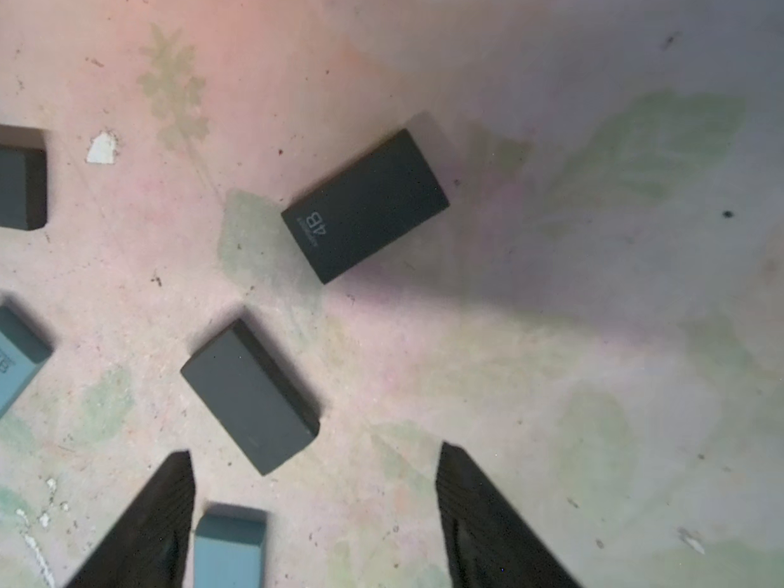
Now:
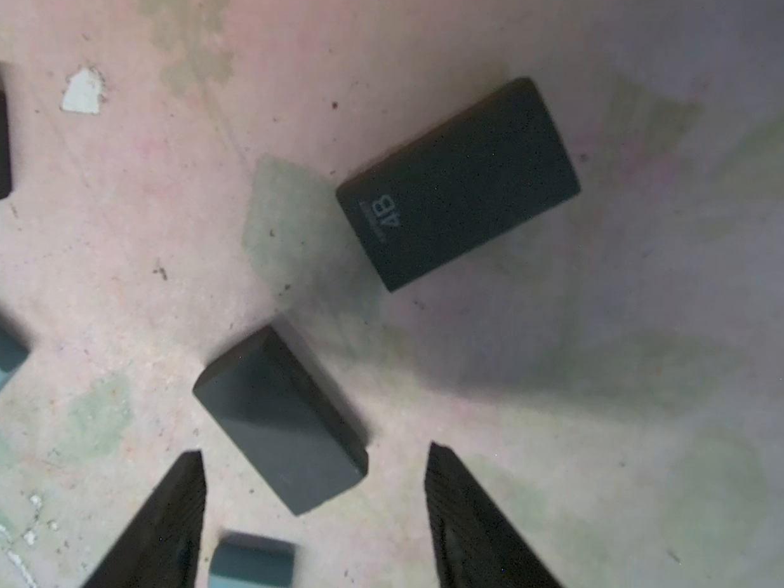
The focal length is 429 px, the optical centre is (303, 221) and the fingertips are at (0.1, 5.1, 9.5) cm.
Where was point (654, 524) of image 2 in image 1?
[552, 475]
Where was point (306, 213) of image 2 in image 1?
[263, 230]
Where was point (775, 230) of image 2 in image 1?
[599, 229]
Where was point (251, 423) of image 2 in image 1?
[227, 397]
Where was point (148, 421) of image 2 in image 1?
[145, 406]
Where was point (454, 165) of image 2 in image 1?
[360, 189]
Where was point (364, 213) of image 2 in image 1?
[301, 226]
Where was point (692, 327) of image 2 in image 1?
[553, 306]
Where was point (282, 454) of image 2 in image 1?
[251, 420]
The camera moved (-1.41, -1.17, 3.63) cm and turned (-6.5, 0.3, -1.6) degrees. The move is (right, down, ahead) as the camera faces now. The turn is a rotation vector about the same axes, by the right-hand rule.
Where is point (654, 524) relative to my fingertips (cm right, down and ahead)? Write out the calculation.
Same point in image 1: (552, 475)
Lens distortion: small
Corrected for the turn = (552, 475) rotated by (6.5, -0.3, 1.6) degrees = (529, 419)
Parallax in x = 529 - 654 = -125 px
Pixels from centre = 529 - 303 = 226 px
Depth = (focal length * move right - pixels from centre * move ahead) / parallax = (429 * (-1.41) - 226 * 3.63) / (-125) = (-604.89 - 820.38) / (-125) = -1425.27 / (-125) = 11.4 cm
Right of the camera: about 9.4 cm
Down from the camera: about 7.5 cm
From the fingertips = (right, down, depth) - fingertips = (9.4, 7.5, 11.4) - (0.1, 5.1, 9.5) = (9.3, 2.4, 1.9) cm
If I closed now, would that point be between the fingertips? no
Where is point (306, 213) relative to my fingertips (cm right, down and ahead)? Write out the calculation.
Same point in image 1: (263, 230)
Lens distortion: small
Corrected for the turn = (263, 230) rotated by (6.5, -0.3, 1.6) degrees = (261, 180)
Parallax in x = 261 - 306 = -45 px
Pixels from centre = 261 - 303 = -42 px
Depth = (focal length * move right - pixels from centre * move ahead) / parallax = (429 * (-1.41) - (-42) * 3.63) / (-45) = (-604.89 - (-152.46)) / (-45) = -452.43 / (-45) = 10.1 cm
Right of the camera = (x - centre x) * depth / focal length = (306 - 303) * 10.1 / 429 = 0.1 cm
Down from the camera = (y - centre y) * depth / focal length = (213 - 221) * 10.1 / 429 = -0.2 cm
From the fingertips = (right, down, depth) - fingertips = (0.1, -0.2, 10.1) - (0.1, 5.1, 9.5) = (0.0, -5.3, 0.6) cm
If I closed now, would that point be between the fingertips? no
